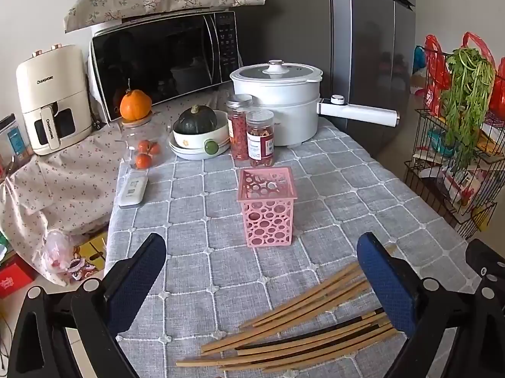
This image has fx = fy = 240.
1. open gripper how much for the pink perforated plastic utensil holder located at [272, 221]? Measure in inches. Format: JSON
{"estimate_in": 2.6}
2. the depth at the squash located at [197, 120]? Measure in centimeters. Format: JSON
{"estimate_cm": 52.7}
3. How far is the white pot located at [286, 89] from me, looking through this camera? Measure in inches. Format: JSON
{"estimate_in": 18.8}
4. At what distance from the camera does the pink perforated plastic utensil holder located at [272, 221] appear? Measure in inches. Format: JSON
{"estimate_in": 12.3}
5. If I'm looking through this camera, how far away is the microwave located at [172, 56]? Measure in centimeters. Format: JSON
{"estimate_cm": 56.3}
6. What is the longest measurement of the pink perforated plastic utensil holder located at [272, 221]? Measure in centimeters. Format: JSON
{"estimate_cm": 11.5}
